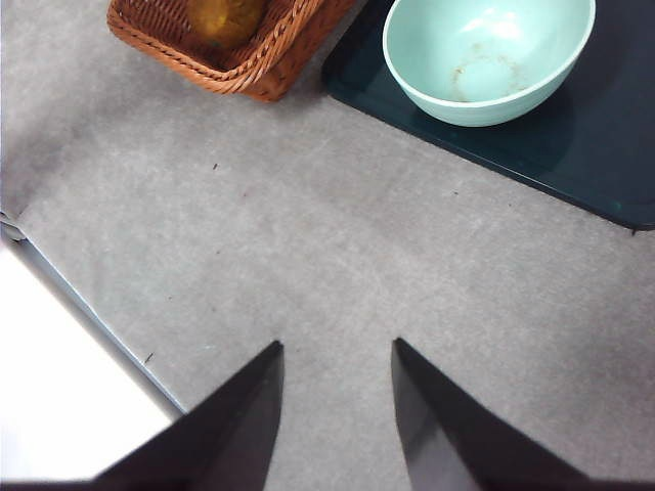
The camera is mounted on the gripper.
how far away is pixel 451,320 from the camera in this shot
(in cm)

28.1 centimetres from the camera.

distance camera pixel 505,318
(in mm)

The camera is 272 millimetres from pixel 505,318.

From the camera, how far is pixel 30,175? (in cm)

Approximately 45.5 centimetres.

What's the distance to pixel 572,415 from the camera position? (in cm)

24.5 centimetres, roughly.

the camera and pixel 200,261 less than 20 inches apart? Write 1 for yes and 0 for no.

1

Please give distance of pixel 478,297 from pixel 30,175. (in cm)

I get 43.6 centimetres.

